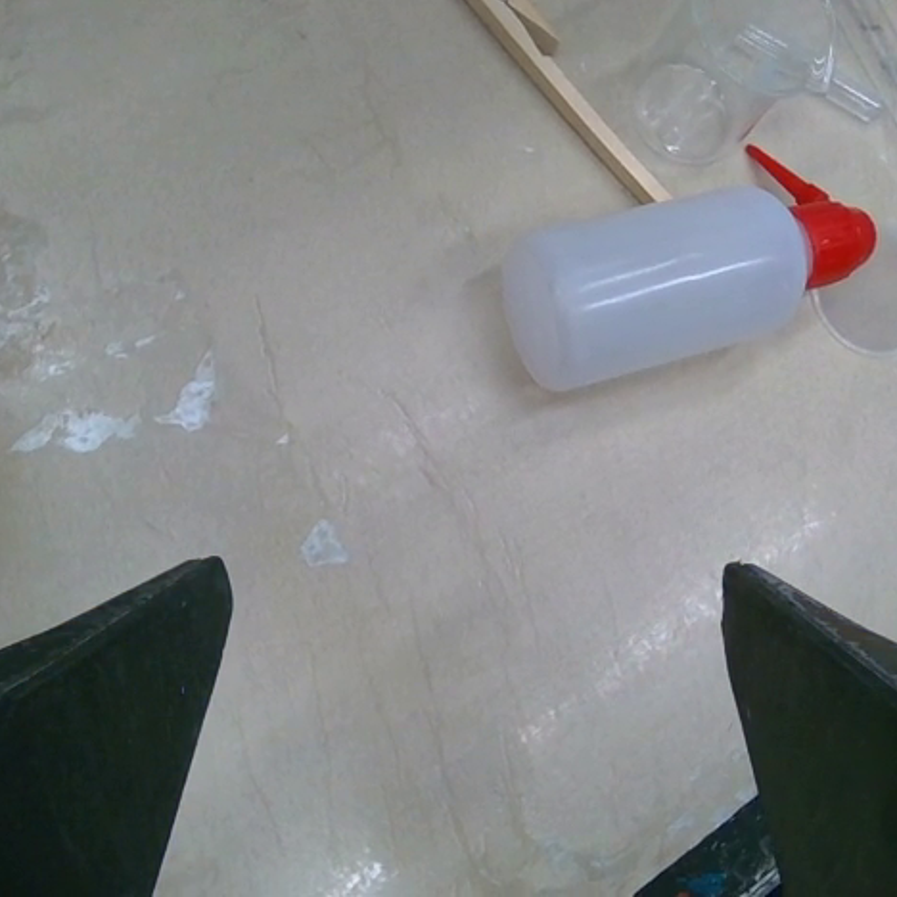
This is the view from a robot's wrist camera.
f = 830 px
The gap from the gripper tips to the bottle @ column 641, row 288 is around 17 centimeters.
The gap from the gripper tips to the plastic funnel @ column 876, row 307 is around 29 centimeters.
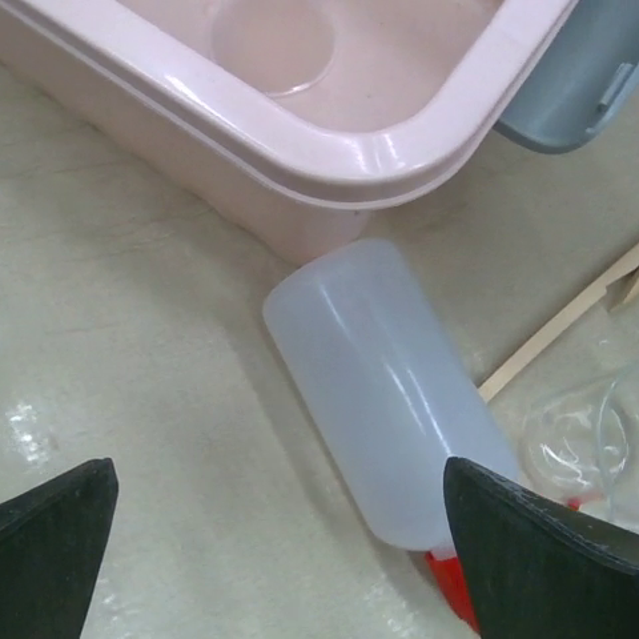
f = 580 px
The gap from the gripper tips to the grey lid is around 14 centimeters.
